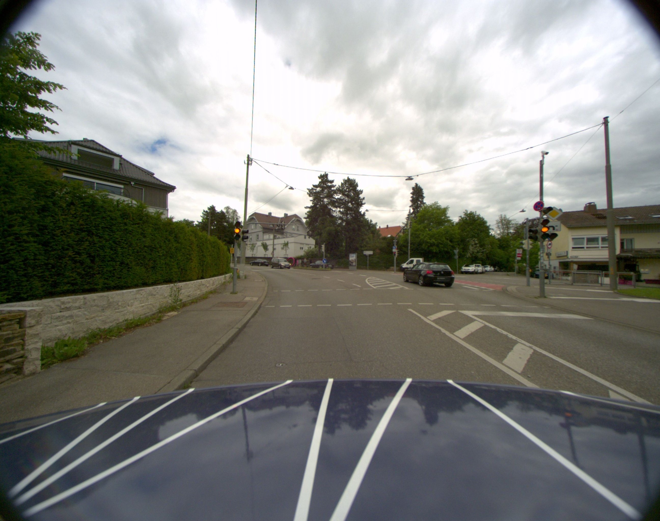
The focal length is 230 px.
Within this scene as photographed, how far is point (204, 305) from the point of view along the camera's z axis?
8088 mm

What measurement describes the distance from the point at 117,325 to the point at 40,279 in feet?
5.27

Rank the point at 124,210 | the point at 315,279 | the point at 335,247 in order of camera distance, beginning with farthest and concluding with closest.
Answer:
the point at 335,247
the point at 315,279
the point at 124,210

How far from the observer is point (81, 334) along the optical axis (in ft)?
14.1

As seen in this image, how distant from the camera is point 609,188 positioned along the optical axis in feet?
44.5

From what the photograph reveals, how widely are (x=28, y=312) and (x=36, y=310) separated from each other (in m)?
0.28

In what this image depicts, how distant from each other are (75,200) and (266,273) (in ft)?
71.0

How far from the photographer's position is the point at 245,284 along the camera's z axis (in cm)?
1493

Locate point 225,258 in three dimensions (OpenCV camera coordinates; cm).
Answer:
(-754, -32, 1649)

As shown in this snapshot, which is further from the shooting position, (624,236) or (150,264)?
(624,236)

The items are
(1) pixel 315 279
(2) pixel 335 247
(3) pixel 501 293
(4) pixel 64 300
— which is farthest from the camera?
(2) pixel 335 247

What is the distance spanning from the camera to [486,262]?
59682 mm

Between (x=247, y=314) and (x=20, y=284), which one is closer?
(x=20, y=284)

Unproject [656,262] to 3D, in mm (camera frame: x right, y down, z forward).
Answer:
(39500, -30, 28191)

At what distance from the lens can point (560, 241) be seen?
3302 centimetres

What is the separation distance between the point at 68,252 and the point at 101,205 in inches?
55.5

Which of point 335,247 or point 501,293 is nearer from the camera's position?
point 501,293

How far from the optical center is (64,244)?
14.0 feet

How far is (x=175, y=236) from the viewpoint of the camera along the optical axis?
830cm

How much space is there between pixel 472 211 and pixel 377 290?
133 feet

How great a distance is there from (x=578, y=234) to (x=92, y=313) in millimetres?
45293

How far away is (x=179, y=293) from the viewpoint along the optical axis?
726 cm

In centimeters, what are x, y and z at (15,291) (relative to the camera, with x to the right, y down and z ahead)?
(-477, 43, 350)
